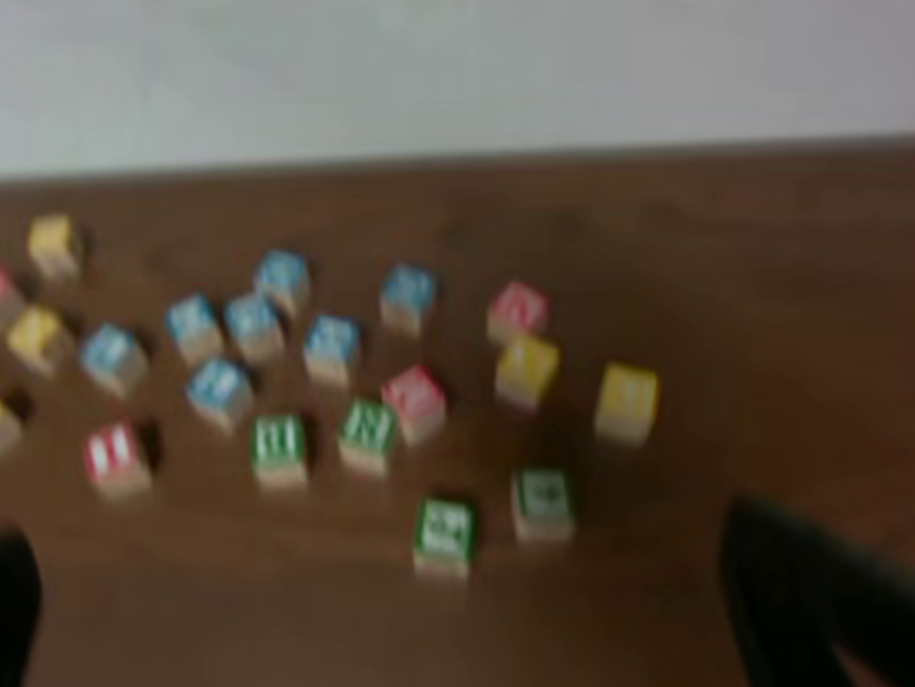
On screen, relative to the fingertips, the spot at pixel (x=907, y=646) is lower.
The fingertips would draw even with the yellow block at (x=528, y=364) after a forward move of 0.305 meters.
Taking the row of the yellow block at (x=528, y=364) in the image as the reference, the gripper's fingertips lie below it.
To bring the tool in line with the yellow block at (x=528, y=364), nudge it right.
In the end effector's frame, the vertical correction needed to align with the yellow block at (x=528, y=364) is 0.131 meters down.
